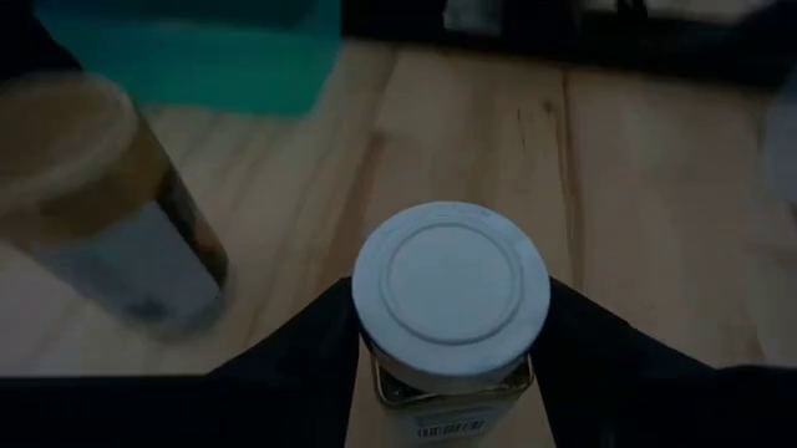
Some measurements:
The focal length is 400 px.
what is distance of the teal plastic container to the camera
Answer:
Approx. 0.269 metres.
